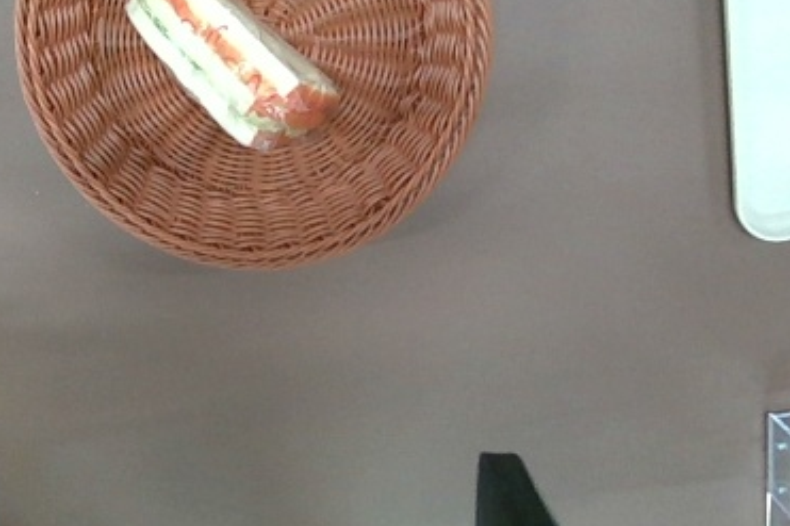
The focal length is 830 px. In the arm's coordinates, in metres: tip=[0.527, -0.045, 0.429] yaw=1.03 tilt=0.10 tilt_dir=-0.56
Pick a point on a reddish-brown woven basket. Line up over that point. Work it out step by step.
Reddish-brown woven basket: at (73, 84)
Going straight down, the gripper lands at: (276, 152)
Gap right in the picture ≈ -0.133 m
Gap up in the picture ≈ 0.026 m
Picture right, in the arm's axes = (cos(yaw), sin(yaw)) = (cos(1.03), sin(1.03)) = (0.515, 0.857)
Picture up, in the arm's axes = (-sin(yaw), cos(yaw)) = (-0.857, 0.515)
Move = gap right * picture right + gap up * picture up = -0.133 * (0.515, 0.857) + 0.026 * (-0.857, 0.515) = (-0.091, -0.101) m
New position = tip + move = (0.527, -0.045) + (-0.091, -0.101) = (0.436, -0.146) m
Length of the move = sqrt((-0.091)^2 + (-0.101)^2) = 0.136 m
Lined up before the move (within 0.02 m)? 0.136 >= 0.02, so no
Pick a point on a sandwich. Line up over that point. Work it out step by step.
Sandwich: at (231, 58)
Going straight down, the gripper lands at: (276, 152)
Gap right in the picture ≈ -0.024 m
Gap up in the picture ≈ 0.048 m
Picture right, in the arm's axes = (cos(yaw), sin(yaw)) = (cos(1.03), sin(1.03)) = (0.515, 0.857)
Picture up, in the arm's axes = (-sin(yaw), cos(yaw)) = (-0.857, 0.515)
Move = gap right * picture right + gap up * picture up = -0.024 * (0.515, 0.857) + 0.048 * (-0.857, 0.515) = (-0.053, 0.004) m
New position = tip + move = (0.527, -0.045) + (-0.053, 0.004) = (0.474, -0.041) m
Length of the move = sqrt((-0.053)^2 + 0.004^2) = 0.053 m
Lined up before the move (within 0.02 m)? 0.053 >= 0.02, so no
